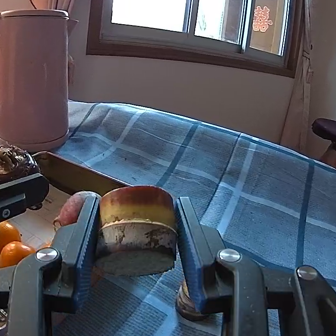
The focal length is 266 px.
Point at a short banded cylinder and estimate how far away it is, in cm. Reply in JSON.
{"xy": [137, 229], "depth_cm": 9.3}
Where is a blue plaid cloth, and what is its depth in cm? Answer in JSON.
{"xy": [262, 184], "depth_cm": 34.5}
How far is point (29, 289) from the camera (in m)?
0.06
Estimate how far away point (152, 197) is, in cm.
10.4
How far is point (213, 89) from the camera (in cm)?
161.0
